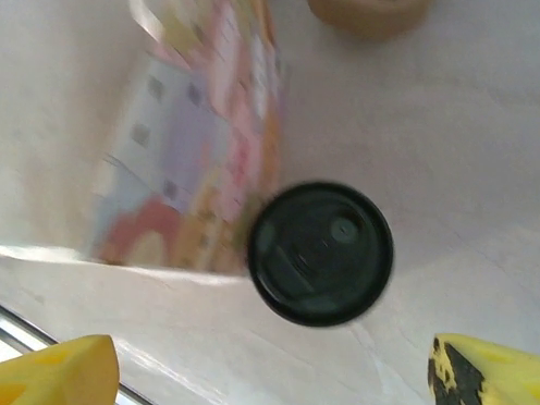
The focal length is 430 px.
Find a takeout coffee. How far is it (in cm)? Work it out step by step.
Location: (321, 253)
Edge pixels: (247, 254), (393, 254)
Size in pixels = 393 − 247 = 146 px
Real size ≈ 8.5 cm
Depth = focal length × real size / size in pixels = 430 × 8.5 / 146 = 25.0 cm
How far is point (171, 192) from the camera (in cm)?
15.9
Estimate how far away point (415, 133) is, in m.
0.373
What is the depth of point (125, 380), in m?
0.374
